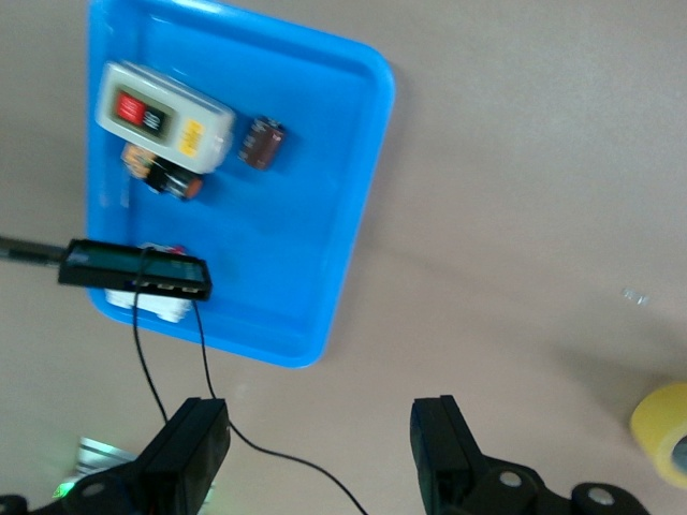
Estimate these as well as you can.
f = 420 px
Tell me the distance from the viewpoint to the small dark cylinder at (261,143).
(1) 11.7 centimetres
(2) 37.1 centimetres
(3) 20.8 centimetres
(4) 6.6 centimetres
2
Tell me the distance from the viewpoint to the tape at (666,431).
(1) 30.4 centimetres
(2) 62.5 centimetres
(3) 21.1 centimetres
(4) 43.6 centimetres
4
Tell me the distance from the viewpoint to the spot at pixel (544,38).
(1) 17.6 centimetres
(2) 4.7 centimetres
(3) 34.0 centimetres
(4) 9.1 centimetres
3
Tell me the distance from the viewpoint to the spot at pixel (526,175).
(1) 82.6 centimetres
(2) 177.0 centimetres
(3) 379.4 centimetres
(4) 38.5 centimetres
4
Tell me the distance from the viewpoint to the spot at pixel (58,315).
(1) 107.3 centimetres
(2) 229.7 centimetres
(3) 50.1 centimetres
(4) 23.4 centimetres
3
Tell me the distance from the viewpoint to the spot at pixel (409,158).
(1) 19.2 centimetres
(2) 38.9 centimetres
2
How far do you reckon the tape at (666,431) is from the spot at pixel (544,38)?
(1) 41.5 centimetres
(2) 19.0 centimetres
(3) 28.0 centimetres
1
